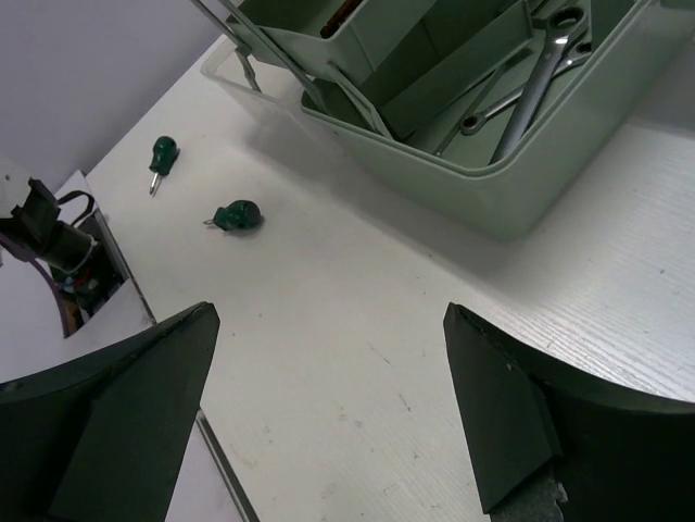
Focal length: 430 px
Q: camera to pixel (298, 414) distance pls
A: Around 0.352 metres.
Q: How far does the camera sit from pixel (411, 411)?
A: Around 0.310 metres.
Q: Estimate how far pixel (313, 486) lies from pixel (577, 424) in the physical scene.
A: Around 0.293 metres.
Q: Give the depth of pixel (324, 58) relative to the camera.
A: Around 0.309 metres.
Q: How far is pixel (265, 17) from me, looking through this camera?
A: Around 0.382 metres.
